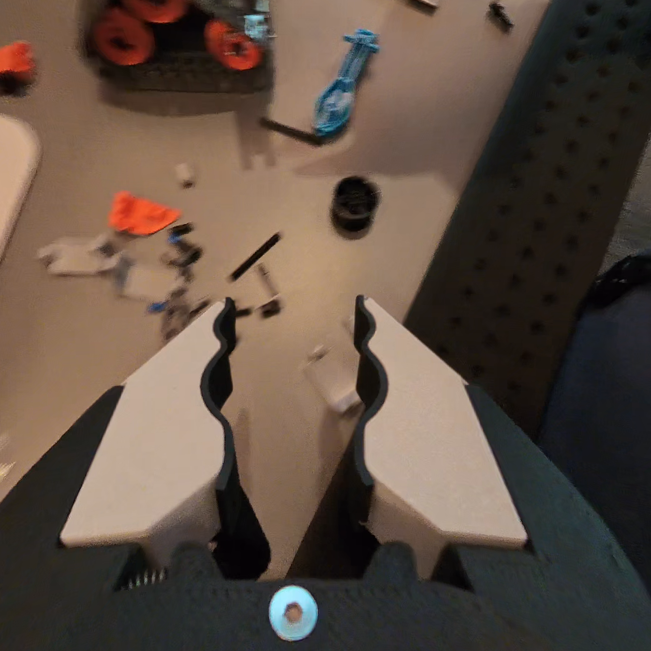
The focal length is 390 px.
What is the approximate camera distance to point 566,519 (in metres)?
0.07

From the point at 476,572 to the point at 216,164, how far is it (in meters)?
0.29

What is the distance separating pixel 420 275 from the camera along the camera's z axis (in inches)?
10.86

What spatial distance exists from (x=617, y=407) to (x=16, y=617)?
0.25 metres

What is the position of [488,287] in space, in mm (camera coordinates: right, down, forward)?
(100, -24, 256)

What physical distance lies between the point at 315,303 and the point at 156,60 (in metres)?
0.21

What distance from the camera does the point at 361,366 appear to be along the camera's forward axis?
0.11m

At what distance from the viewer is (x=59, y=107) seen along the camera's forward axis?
0.28 m

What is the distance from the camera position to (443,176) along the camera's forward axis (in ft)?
0.96

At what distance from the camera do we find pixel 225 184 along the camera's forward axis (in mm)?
276

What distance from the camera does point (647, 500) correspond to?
0.598 ft

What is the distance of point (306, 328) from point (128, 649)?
22.1cm

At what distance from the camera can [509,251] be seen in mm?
262

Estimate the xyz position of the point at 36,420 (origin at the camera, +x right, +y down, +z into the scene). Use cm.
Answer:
(-18.4, 6.0, 23.1)

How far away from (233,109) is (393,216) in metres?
0.14

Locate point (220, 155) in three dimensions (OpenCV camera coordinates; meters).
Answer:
(-0.077, -0.122, 0.280)

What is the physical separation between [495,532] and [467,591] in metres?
0.01

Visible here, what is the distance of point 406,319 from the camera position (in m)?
0.26
